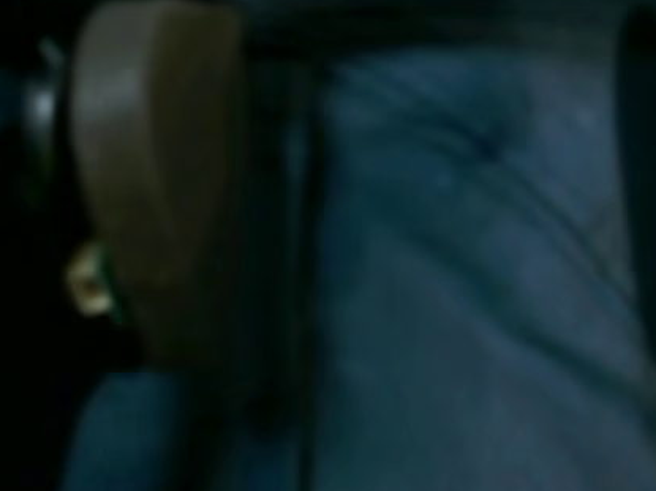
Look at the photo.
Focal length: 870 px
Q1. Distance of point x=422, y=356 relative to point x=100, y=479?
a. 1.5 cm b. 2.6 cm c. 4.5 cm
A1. c. 4.5 cm

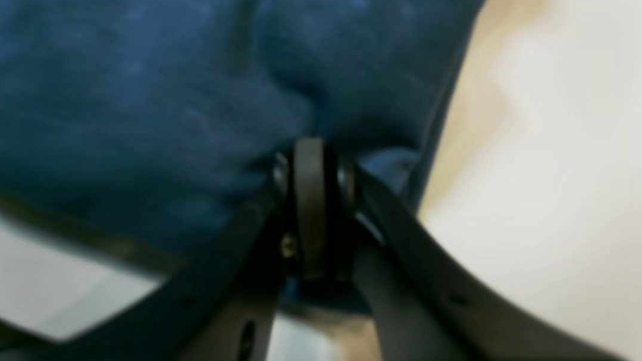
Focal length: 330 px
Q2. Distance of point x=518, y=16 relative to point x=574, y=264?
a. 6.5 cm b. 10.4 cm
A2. b. 10.4 cm

